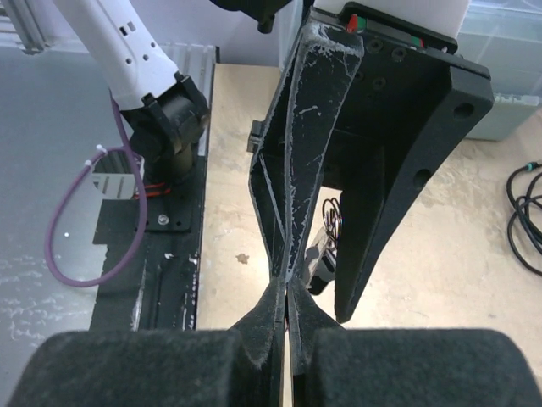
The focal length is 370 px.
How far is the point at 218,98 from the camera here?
629 millimetres

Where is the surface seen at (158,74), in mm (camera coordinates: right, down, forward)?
(-117, -135, 393)

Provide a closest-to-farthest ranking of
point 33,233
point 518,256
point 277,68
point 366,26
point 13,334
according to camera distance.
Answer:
1. point 366,26
2. point 13,334
3. point 33,233
4. point 518,256
5. point 277,68

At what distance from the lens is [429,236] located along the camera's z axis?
1.668ft

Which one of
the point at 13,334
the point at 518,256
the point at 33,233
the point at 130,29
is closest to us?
the point at 130,29

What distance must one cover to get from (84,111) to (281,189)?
0.508m

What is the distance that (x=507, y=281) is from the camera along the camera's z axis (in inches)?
18.84

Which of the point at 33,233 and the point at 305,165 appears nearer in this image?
the point at 305,165

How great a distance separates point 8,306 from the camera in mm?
410

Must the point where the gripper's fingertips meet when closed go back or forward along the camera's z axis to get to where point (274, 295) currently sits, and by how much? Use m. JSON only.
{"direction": "back", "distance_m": 0.033}

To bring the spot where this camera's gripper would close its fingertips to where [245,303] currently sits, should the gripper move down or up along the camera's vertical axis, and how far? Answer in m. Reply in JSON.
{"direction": "down", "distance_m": 0.091}

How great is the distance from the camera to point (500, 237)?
517 mm

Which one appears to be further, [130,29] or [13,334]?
[13,334]

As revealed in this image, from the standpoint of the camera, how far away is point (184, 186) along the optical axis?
0.513m

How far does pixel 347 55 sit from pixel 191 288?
372 mm

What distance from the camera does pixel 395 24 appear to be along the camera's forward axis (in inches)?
5.43

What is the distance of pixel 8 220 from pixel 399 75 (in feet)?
1.633

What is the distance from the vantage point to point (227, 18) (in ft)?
2.122

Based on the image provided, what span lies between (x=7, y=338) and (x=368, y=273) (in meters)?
0.405

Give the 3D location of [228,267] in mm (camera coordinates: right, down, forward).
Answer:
(-53, 80, 462)

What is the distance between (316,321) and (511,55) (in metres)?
0.550

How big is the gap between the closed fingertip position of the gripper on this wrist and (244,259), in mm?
327

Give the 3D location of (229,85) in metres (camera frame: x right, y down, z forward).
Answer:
(-0.072, -0.206, 0.650)

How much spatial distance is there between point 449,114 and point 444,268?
40.2 cm

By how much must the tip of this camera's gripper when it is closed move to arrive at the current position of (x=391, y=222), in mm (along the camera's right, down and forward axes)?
(47, -20, 14)

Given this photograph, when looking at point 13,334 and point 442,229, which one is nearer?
point 13,334

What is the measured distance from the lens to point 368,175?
178 mm
